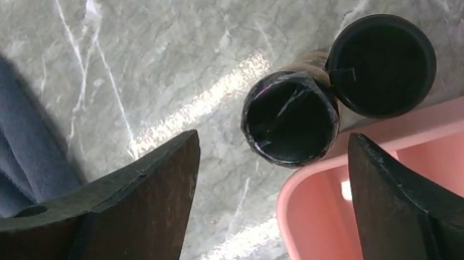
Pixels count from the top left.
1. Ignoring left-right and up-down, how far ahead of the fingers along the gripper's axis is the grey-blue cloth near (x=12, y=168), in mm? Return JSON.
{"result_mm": 70}
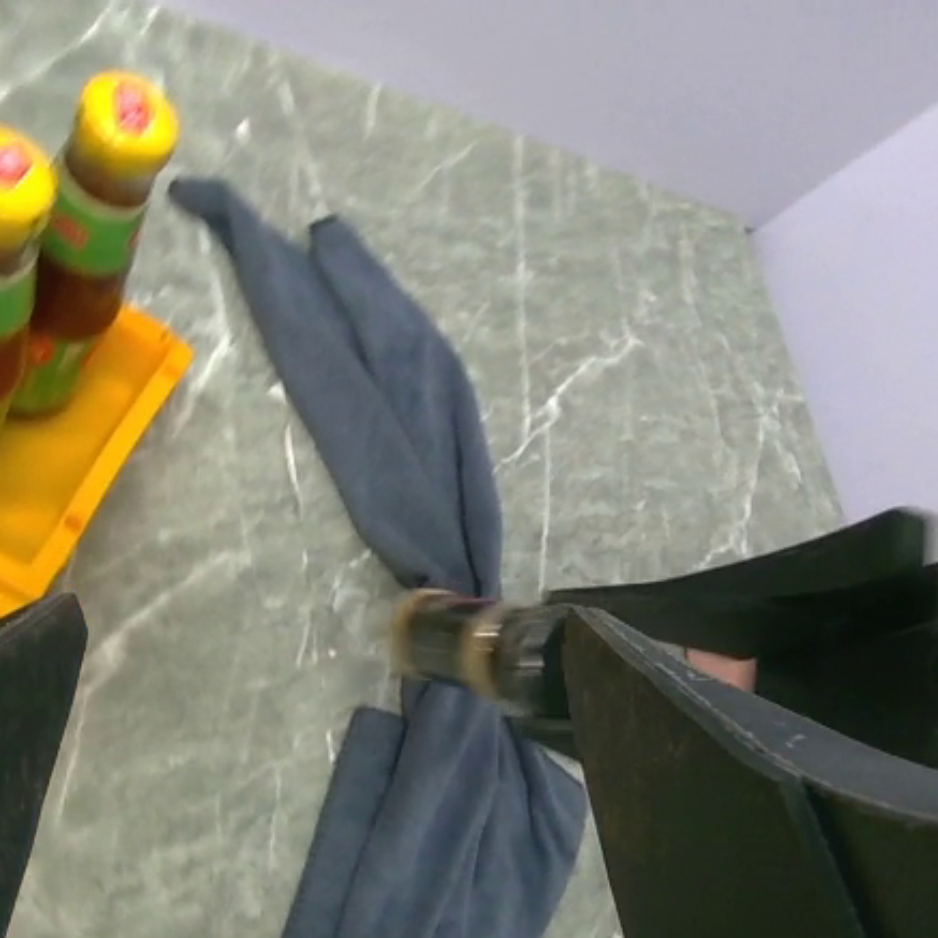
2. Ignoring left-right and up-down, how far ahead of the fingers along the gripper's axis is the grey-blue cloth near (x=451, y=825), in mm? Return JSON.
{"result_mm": 77}
